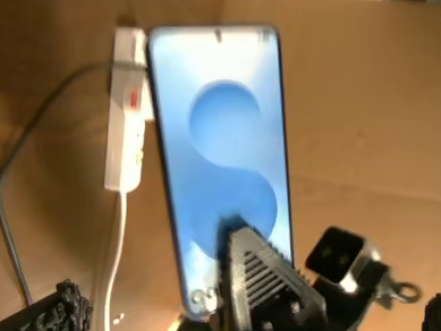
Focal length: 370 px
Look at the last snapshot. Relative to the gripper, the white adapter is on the left.
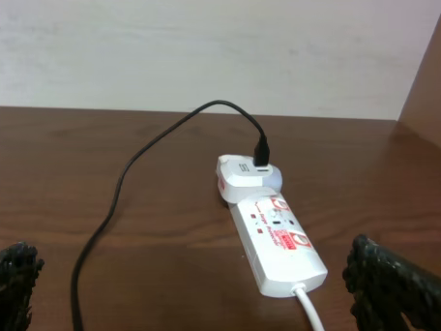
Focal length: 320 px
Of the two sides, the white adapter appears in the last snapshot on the right.
